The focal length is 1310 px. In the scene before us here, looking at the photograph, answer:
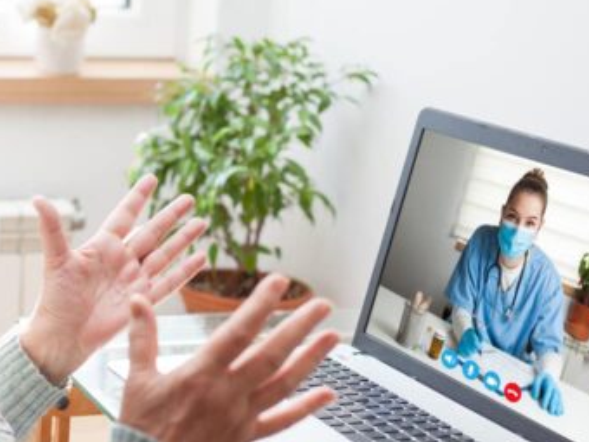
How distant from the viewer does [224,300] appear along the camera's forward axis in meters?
2.28

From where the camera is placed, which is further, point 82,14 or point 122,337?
point 82,14

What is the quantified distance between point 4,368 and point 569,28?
96cm

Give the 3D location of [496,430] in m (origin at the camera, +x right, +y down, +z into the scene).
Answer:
(0.21, 0.22, 1.37)

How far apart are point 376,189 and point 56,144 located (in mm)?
696

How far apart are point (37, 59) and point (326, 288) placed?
73 centimetres

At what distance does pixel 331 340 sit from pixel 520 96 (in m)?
1.01

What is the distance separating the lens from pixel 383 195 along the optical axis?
2276 millimetres

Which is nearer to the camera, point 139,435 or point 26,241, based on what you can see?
point 139,435

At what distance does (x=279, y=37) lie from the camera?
8.46 ft

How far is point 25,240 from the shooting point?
2531mm

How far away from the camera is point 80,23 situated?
2501mm

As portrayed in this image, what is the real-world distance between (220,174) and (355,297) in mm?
385

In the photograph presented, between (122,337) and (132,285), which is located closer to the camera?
(132,285)

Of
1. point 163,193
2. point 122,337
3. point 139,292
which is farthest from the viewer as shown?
point 163,193

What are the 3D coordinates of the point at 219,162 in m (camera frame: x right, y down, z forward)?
(-0.13, -0.10, 2.21)

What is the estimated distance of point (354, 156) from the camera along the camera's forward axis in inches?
92.8

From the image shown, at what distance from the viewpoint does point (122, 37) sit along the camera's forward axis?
2.75 m

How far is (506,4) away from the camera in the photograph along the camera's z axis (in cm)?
195

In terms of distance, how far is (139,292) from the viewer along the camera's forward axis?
1.30m

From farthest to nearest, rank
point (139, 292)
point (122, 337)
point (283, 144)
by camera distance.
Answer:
point (283, 144), point (122, 337), point (139, 292)

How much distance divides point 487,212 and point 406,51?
2.69 ft

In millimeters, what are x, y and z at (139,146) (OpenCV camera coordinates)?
(-273, -131, 2291)
